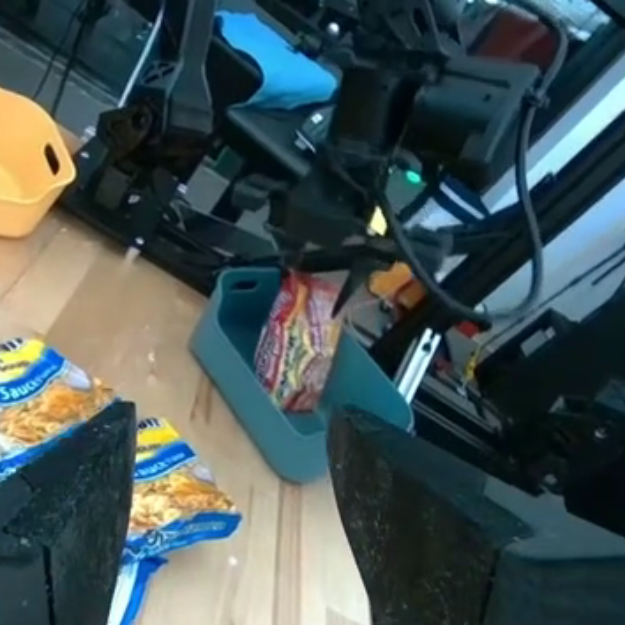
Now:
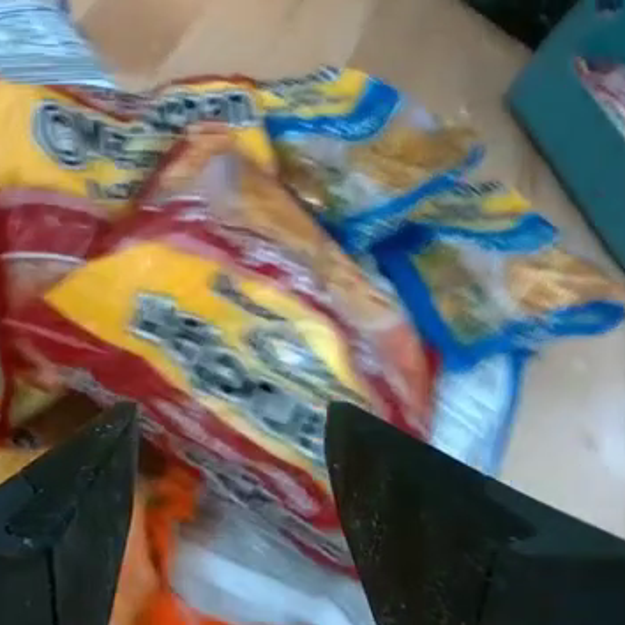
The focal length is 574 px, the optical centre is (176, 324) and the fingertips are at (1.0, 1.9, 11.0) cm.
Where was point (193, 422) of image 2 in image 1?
out of view
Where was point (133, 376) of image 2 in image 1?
out of view
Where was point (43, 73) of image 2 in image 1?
out of view
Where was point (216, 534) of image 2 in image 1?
out of view
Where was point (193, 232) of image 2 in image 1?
out of view
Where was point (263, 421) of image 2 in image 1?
out of view
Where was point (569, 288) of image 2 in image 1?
[175, 506]
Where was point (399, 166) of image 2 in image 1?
[41, 423]
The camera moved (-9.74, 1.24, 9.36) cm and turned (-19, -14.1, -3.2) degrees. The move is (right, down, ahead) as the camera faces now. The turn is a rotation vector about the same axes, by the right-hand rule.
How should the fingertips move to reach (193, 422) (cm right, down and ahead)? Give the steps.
Same point in image 1: out of view, so can't triangulate
Depth by eye ≈ 16.3 cm
Right of the camera = (x − centre x) × depth / focal length = (193 − 176) × 16.3 / 574 = 0.5 cm
Down from the camera = (y − centre y) × depth / focal length = (422 − 324) × 16.3 / 574 = 2.8 cm
Offset = (right, down, depth) − fingertips = (0.5, 2.8, 16.3) − (1.0, 1.9, 11.0) = (-0.5, 0.9, 5.3) cm
Would closing now pinch that exact spot? no
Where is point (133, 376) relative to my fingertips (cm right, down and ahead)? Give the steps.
Same point in image 1: out of view, so can't triangulate
Depth by eye ≈ 16.5 cm
Right of the camera = (x − centre x) × depth / focal length = (133 − 176) × 16.5 / 574 = -1.2 cm
Down from the camera = (y − centre y) × depth / focal length = (376 − 324) × 16.5 / 574 = 1.5 cm
Offset = (right, down, depth) − fingertips = (-1.2, 1.5, 16.5) − (1.0, 1.9, 11.0) = (-2.2, -0.4, 5.5) cm
Would closing now pinch that exact spot? no
